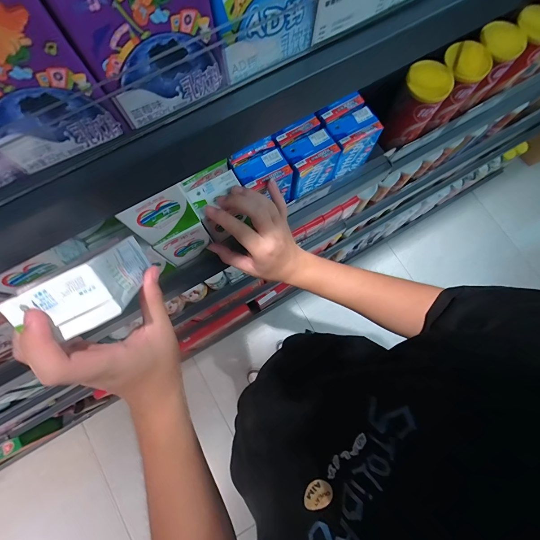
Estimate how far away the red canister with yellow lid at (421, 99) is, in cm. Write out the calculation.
Opposite edges: (430, 59), (387, 150)
Physical size ≈ 15.9 cm
Apparent size = √((430 − 387)² + (150 − 59)²) = 101 px
Focal length ≈ 280 px
Distance = focal length × physical size / apparent size = 280 × 15.9 / 101 = 44.1 cm
